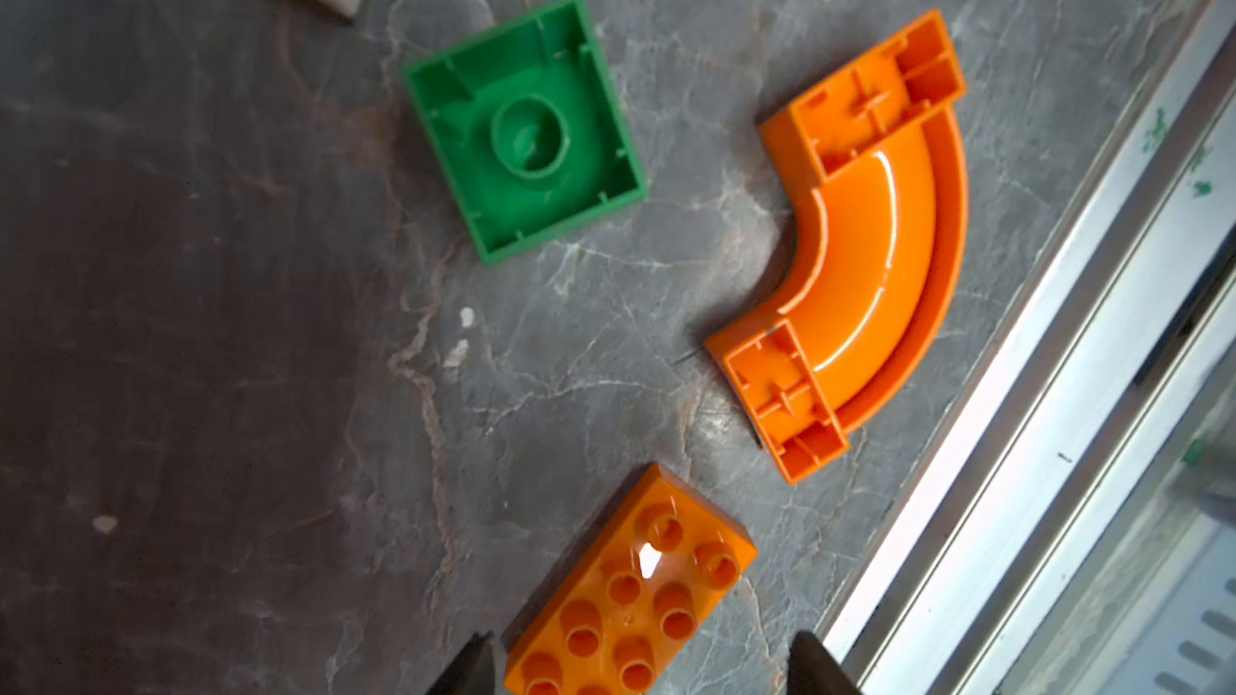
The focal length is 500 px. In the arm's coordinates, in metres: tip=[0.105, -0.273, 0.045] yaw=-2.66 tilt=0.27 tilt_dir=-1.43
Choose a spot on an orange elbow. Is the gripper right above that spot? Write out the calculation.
Orange elbow: pixel (860, 242)
Spot straight below the gripper: (632, 584)
Offset right in the image ≈ 0.048 m
Offset up in the image ≈ 0.073 m
Image right, in the arm's axes = (cos(yaw), sin(yaw)) = (cos(-2.66), sin(-2.66)) = (-0.886, -0.463)
Image up, in the arm's axes = (-sin(yaw), cos(yaw)) = (0.463, -0.886)
Move = offset right × image right + offset up × image up = 0.048 × (-0.886, -0.463) + 0.073 × (0.463, -0.886) = (-0.009, -0.087) m
New position = tip + move = (0.105, -0.273) + (-0.009, -0.087) = (0.096, -0.360) m
Length of the move = √((-0.009)² + (-0.087)²) = 0.087 m
Lined up (within 0.02 m)? 0.087 ≥ 0.02, so no
